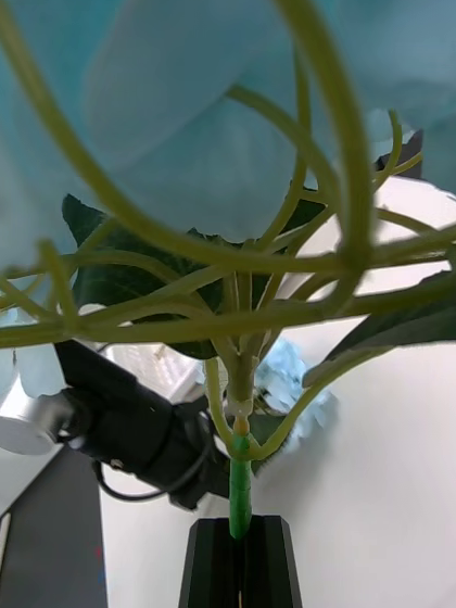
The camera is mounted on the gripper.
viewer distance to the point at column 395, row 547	35 cm
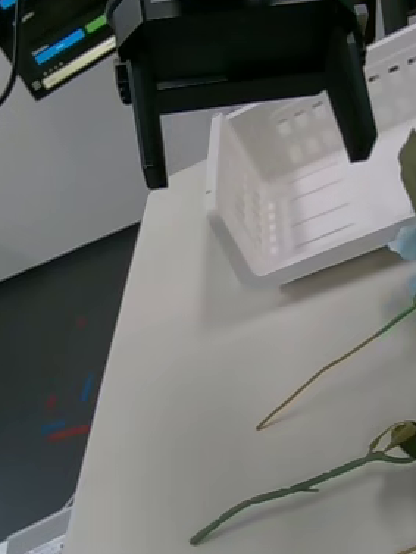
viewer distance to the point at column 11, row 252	294 cm
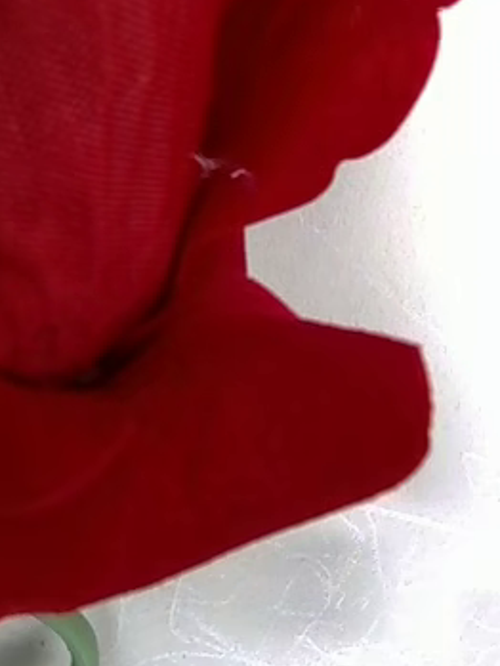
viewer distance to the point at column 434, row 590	13 cm
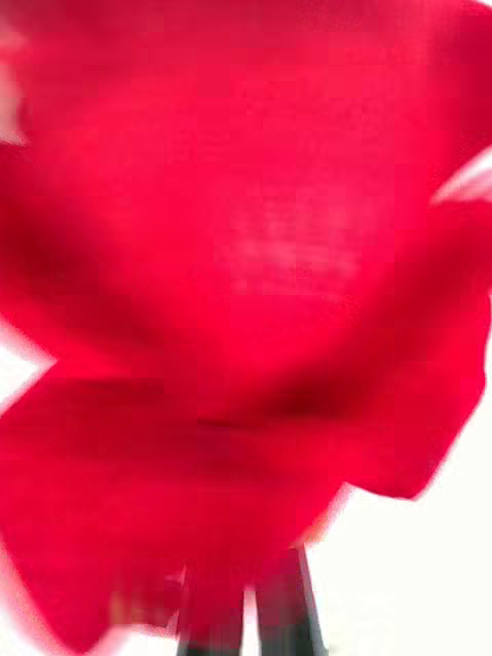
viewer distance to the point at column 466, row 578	10 cm
